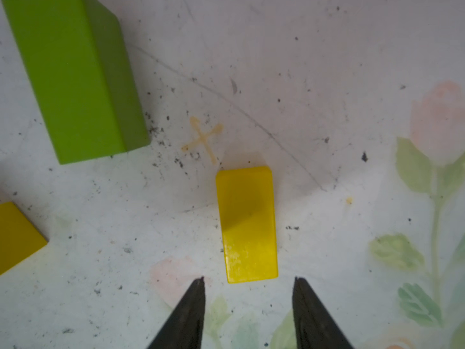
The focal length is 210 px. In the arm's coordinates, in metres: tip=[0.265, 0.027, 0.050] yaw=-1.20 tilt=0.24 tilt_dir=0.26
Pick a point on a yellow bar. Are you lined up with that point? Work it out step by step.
Yellow bar: at (247, 224)
Going straight down, the gripper lands at: (245, 254)
Offset right in the image ≈ 0.001 m
Offset up in the image ≈ 0.017 m
Image right, in the arm's axes = (cos(yaw), sin(yaw)) = (cos(-1.20), sin(-1.20)) = (0.362, -0.932)
Image up, in the arm's axes = (-sin(yaw), cos(yaw)) = (0.932, 0.362)
Move = offset right · image right + offset up · image up = 0.001 · (0.362, -0.932) + 0.017 · (0.932, 0.362) = (0.016, 0.005) m
Goal = tip + move = (0.265, 0.027) + (0.016, 0.005) = (0.281, 0.032) m
Distance to move = √(0.016² + 0.005²) = 0.017 m
Lined up (within 0.02 m)? 0.017 < 0.02, so yes
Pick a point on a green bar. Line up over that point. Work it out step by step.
Green bar: at (74, 74)
Going straight down, the gripper lands at: (245, 254)
Offset right in the image ≈ -0.069 m
Offset up in the image ≈ 0.085 m
Image right, in the arm's axes = (cos(yaw), sin(yaw)) = (cos(-1.20), sin(-1.20)) = (0.362, -0.932)
Image up, in the arm's axes = (-sin(yaw), cos(yaw)) = (0.932, 0.362)
Move = offset right · image right + offset up · image up = -0.069 · (0.362, -0.932) + 0.085 · (0.932, 0.362) = (0.054, 0.095) m
Goal = tip + move = (0.265, 0.027) + (0.054, 0.095) = (0.319, 0.122) m
Distance to move = √(0.054² + 0.095²) = 0.109 m
Already lined up (within 0.02 m)? 0.109 ≥ 0.02, so no
